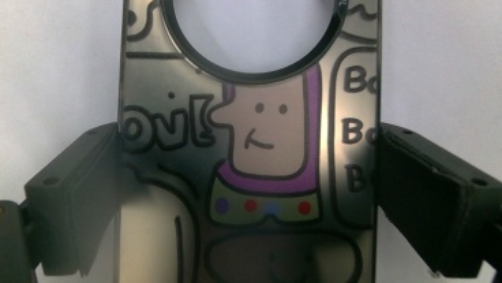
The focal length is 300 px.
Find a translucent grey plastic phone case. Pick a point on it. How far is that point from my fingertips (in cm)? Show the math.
Where the fingertips would meet: pixel (239, 136), depth ≈ 11.2 cm
Translucent grey plastic phone case: pixel (247, 209), depth ≈ 7.7 cm
Forward = object depth − fingertip depth = 7.7 − 11.2 = -3.5 cm
Right of the fingertips ≈ -0.1 cm
Down from the fingertips ≈ 1.7 cm
Distance = √(forward² + right² + down²) = √((-3.5)² + (-0.1)² + 1.7²) = 3.9 cm
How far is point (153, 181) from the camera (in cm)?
7.9
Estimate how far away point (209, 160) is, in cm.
7.8
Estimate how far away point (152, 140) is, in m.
0.08
